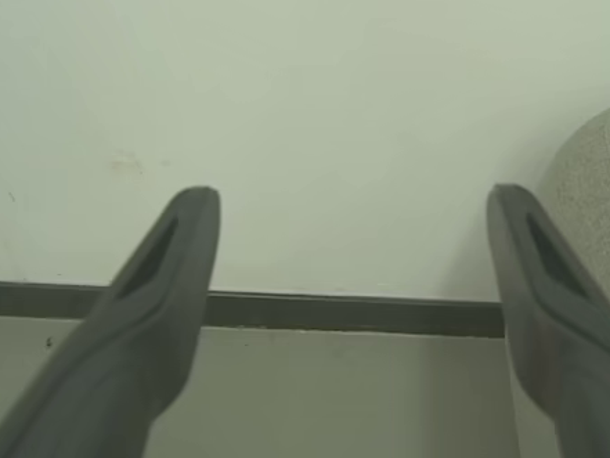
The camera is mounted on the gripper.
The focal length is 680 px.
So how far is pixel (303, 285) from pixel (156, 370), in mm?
596
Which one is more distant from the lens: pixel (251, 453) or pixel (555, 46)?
pixel (251, 453)
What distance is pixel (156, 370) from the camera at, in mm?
88
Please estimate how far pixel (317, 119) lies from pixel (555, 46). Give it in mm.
195
